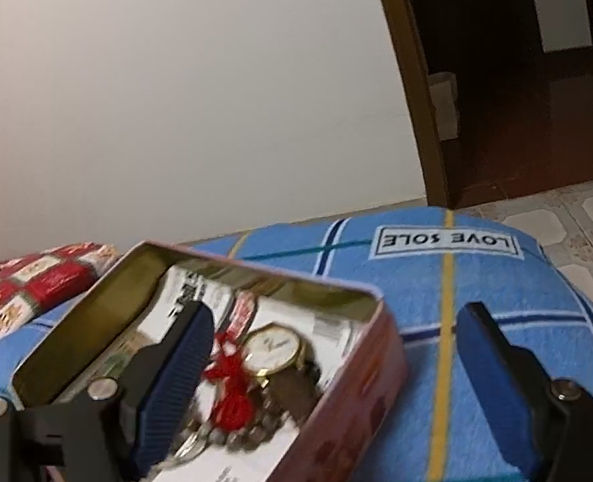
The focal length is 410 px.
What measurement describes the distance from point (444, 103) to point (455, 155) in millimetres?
248

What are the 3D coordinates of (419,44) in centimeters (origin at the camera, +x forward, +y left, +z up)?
(104.7, -35.3, 56.8)

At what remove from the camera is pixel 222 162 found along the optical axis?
1309 millimetres

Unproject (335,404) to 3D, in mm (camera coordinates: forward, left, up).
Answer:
(131, -12, -56)

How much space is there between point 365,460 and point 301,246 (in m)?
0.161

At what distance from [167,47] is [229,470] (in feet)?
4.019

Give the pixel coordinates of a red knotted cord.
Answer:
(230, 387)

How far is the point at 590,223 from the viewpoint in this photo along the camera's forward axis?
988 millimetres

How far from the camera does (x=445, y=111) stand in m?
1.678

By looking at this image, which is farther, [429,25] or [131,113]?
[429,25]

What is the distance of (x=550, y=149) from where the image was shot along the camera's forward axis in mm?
1430

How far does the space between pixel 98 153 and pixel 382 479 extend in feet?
4.916

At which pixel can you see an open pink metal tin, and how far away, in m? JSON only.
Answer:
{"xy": [316, 467], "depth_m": 0.126}

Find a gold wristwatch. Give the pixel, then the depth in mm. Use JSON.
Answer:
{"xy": [273, 347], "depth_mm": 201}

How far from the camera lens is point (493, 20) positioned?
211.2 centimetres

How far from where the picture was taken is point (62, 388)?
0.235 metres

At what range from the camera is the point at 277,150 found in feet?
4.118

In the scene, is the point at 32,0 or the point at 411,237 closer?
the point at 411,237

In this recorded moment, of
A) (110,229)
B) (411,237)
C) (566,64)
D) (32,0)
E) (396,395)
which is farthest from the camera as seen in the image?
(566,64)

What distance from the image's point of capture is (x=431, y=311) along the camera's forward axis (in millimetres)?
195
